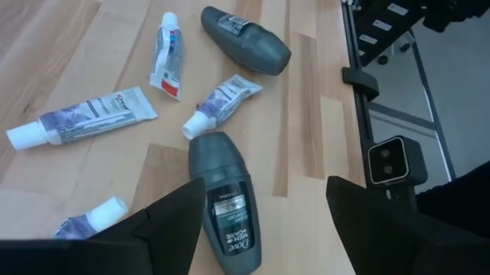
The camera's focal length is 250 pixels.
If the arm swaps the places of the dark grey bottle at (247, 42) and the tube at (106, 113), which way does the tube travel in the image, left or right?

right

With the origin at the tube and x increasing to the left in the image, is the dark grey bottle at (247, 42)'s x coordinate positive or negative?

negative

